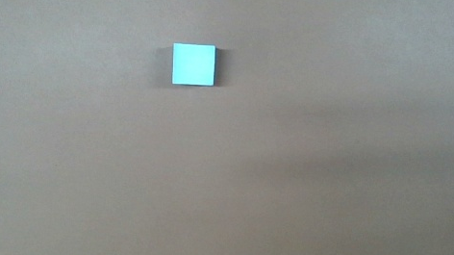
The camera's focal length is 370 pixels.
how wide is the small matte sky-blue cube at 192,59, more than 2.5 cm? yes
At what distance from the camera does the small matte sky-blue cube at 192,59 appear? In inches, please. 22.0
